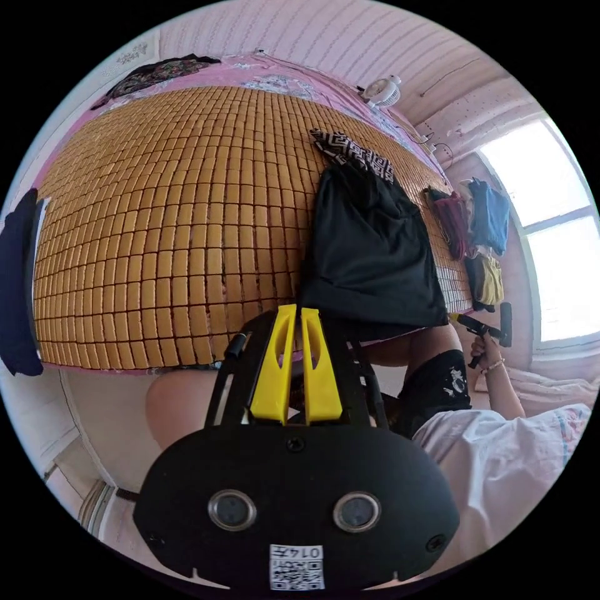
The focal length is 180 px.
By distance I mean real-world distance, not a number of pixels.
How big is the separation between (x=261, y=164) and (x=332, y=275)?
0.291 m

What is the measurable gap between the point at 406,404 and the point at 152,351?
1.953 feet

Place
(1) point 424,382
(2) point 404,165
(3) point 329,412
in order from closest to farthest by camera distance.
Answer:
(3) point 329,412, (1) point 424,382, (2) point 404,165

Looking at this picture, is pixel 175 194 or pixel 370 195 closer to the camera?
pixel 175 194

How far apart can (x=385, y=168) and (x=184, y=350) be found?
74.2cm

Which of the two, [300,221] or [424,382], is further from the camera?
[424,382]

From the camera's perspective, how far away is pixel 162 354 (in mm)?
209

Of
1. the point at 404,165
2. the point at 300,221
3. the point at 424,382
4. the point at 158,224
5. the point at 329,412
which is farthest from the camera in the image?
the point at 404,165

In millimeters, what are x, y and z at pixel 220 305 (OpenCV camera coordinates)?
(-123, 0, 247)

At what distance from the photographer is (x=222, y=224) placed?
0.262 metres

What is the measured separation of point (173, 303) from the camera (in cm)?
22.0

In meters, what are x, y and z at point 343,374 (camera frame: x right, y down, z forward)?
(0.019, 0.031, 0.075)

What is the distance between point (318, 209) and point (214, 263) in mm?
227

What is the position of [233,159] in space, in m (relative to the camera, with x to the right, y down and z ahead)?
(-0.145, -0.309, 0.277)

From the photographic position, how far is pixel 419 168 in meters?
0.660

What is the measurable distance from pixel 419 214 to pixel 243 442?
0.713 meters

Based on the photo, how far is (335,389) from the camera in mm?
69

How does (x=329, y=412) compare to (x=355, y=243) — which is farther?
(x=355, y=243)

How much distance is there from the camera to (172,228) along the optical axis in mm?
226

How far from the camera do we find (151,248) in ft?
0.693

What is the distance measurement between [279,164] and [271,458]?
18.30 inches

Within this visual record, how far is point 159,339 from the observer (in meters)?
0.210

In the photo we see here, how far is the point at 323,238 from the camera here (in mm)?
320
